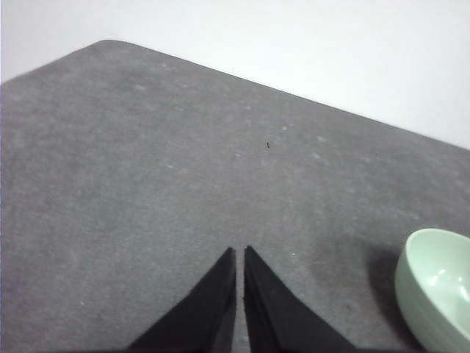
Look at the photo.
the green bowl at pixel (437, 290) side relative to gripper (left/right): right
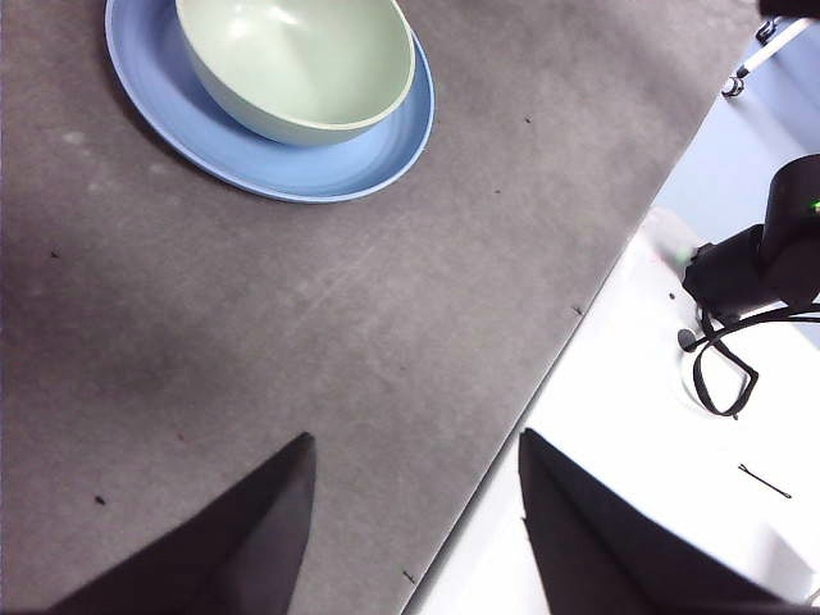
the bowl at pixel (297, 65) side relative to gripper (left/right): left
